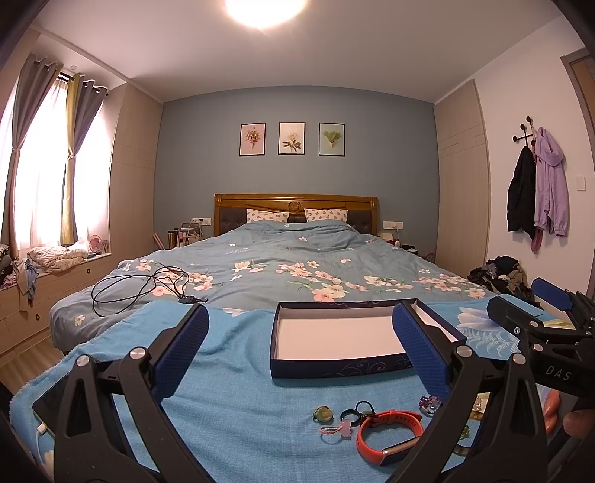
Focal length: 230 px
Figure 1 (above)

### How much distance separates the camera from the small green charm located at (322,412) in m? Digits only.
0.19

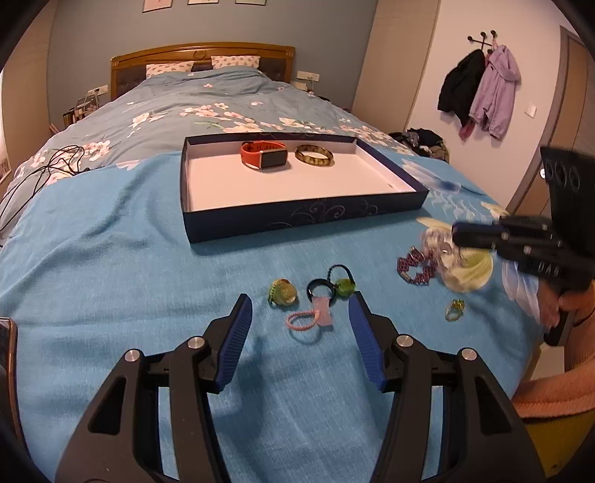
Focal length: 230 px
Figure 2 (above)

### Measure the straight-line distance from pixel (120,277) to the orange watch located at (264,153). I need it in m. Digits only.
0.22

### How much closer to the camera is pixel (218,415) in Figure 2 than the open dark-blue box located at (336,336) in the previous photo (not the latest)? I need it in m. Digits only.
0.27

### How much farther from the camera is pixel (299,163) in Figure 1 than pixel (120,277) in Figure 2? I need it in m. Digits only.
2.29

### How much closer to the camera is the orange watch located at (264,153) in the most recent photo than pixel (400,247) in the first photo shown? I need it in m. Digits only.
2.21

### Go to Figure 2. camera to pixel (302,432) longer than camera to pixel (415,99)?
No

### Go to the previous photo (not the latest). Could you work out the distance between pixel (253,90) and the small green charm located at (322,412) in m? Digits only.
2.96

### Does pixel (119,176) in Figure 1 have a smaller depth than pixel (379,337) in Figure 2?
No

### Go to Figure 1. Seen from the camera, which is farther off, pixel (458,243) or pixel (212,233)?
pixel (212,233)

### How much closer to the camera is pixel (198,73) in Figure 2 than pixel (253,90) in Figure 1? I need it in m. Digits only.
0.95

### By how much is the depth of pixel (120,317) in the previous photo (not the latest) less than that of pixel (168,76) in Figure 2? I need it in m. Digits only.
0.75

